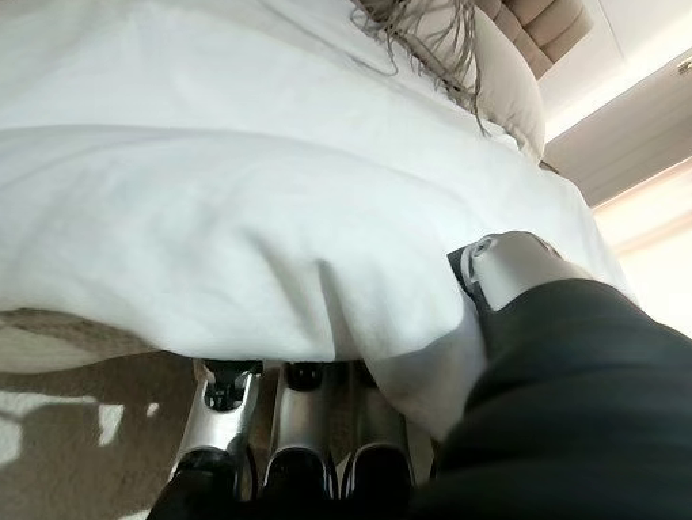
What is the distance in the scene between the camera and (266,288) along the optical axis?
84 millimetres

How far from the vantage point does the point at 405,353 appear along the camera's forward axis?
79 millimetres

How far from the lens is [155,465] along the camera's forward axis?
0.765 ft

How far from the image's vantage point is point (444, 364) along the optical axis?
0.078 m

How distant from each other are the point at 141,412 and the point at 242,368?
183mm

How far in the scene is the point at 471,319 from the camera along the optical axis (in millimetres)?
81

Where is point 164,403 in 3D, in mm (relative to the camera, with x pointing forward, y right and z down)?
(246, -109, 88)

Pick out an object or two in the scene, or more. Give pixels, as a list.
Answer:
- bed (182, 217)

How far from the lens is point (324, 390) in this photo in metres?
0.106

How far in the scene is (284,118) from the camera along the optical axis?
15.55 inches

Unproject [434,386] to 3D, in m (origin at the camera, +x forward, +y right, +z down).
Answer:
(0.079, 0.017, 0.024)

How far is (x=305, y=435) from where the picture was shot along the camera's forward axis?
0.318ft
